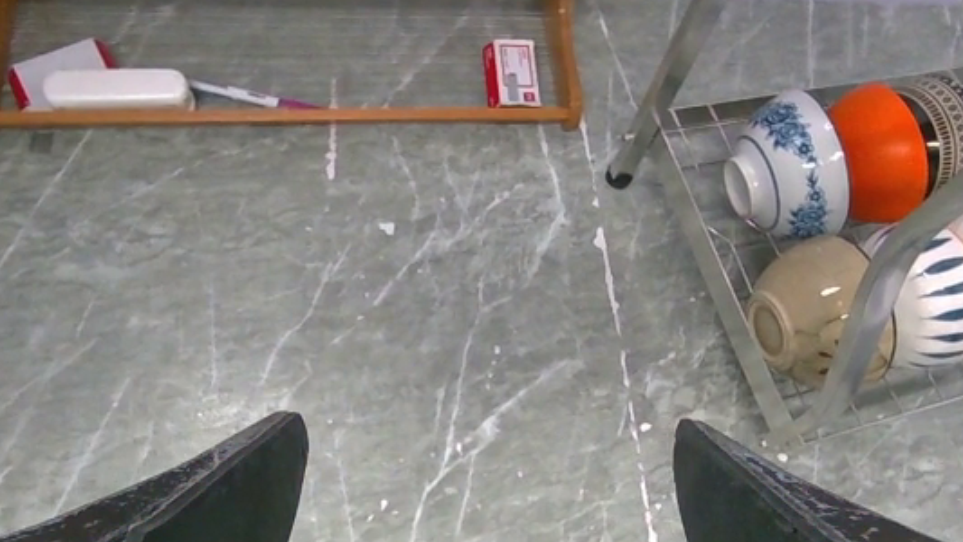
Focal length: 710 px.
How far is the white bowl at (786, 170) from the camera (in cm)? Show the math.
True size ≈ 8.9 cm
Edge pixels: (723, 175), (843, 157)
Size in the image = √((843 − 723)² + (175 − 157)²) = 121 px
Distance = focal length × true size / size in the image = 710 × 8.9 / 121 = 52.2 cm
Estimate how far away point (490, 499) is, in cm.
51.1
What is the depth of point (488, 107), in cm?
61.7
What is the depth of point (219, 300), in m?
0.54
